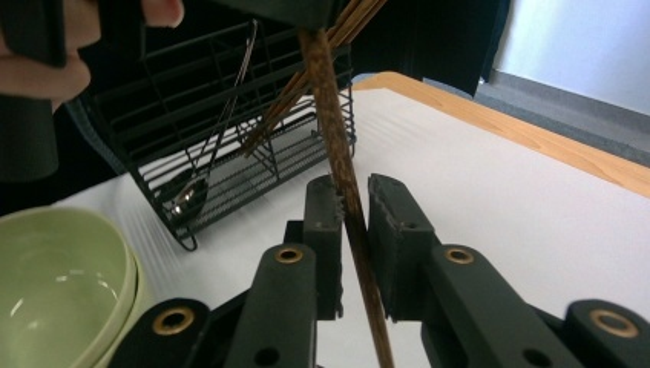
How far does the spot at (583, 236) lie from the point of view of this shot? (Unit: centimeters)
27.2

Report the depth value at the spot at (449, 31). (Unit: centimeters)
129.1

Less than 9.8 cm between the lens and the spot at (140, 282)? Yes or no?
no

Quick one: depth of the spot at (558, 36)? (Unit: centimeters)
145.3

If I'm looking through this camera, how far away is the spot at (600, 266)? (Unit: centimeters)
25.0

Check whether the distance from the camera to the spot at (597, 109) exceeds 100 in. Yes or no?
no

